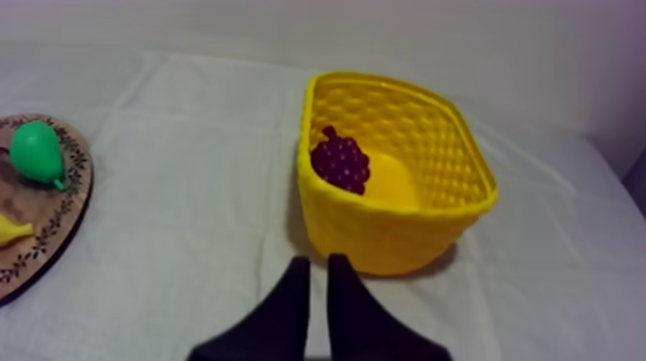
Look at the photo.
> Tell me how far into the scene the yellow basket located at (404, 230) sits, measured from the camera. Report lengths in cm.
29.4 cm
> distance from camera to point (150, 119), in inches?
18.4 in
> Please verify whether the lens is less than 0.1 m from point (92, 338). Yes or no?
No
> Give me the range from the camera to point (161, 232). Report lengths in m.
0.343 m
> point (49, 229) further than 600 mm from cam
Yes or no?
No
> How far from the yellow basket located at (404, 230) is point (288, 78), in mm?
415 mm
